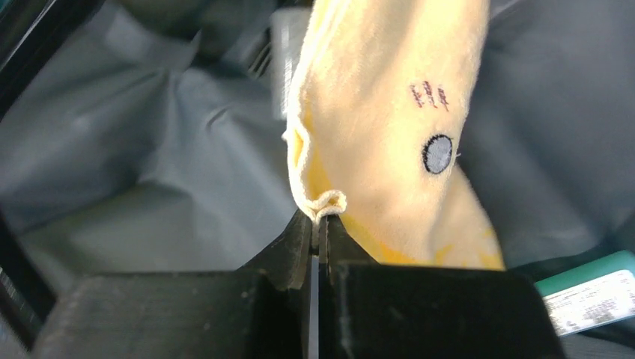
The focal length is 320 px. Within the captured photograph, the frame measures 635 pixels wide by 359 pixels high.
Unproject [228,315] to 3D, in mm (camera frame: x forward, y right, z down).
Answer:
(31, -8, 14)

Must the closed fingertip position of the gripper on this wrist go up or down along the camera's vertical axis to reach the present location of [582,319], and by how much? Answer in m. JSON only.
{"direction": "down", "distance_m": 0.062}

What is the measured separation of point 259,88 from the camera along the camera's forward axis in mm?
237

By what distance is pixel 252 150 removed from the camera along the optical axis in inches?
9.16

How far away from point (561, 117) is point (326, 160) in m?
0.175

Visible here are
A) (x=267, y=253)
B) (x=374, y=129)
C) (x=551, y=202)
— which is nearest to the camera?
(x=267, y=253)

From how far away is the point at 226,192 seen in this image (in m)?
0.251

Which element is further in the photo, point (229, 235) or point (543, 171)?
point (229, 235)

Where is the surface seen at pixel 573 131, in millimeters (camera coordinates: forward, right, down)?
(209, 170, -31)

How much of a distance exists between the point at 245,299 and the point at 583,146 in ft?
0.841

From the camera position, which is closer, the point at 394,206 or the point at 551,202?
the point at 394,206

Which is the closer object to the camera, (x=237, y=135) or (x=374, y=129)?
(x=374, y=129)

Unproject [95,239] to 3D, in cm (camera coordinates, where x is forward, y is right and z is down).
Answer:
(22.0, -15.2, 4.3)

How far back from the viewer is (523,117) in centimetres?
20.7

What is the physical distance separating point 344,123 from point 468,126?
0.107m

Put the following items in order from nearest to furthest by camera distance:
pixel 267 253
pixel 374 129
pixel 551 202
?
1. pixel 267 253
2. pixel 374 129
3. pixel 551 202

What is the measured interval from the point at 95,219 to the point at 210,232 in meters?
0.081

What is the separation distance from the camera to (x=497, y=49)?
211mm

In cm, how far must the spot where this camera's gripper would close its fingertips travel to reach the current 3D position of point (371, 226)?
3.4

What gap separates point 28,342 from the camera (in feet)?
0.575

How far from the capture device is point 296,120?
0.125 m

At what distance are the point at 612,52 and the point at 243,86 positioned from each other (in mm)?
238

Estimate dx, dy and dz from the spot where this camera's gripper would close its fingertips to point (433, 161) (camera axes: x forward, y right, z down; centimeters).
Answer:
(1.0, 6.5, -2.6)

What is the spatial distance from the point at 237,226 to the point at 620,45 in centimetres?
27.9

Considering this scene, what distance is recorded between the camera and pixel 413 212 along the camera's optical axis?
0.520ft

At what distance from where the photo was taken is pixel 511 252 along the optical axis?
8.59 inches

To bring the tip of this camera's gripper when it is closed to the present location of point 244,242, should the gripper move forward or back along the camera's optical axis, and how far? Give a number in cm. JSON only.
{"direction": "forward", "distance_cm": 10.5}
